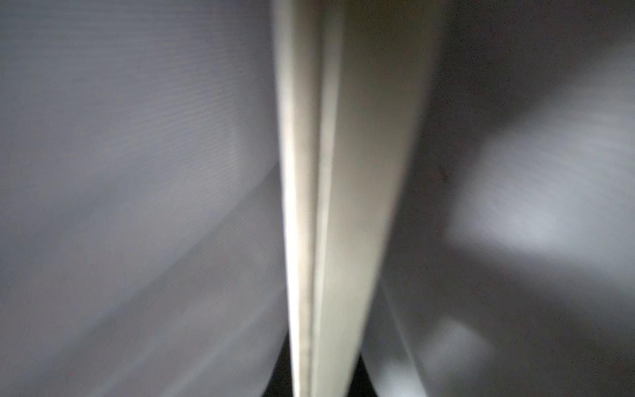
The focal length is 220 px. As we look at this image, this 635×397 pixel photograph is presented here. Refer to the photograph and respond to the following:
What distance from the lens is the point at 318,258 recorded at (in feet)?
0.176

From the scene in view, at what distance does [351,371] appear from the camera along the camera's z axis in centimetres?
6.5

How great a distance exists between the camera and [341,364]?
0.067 metres

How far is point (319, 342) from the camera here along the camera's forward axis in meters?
0.067

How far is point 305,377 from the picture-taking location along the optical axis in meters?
0.070

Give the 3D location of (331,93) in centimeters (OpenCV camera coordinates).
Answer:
(0.3, -2.0, 4.4)

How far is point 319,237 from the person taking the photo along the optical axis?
0.053 m

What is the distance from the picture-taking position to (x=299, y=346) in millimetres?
66

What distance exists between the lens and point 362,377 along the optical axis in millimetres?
63

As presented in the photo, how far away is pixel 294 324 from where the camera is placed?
0.223 ft
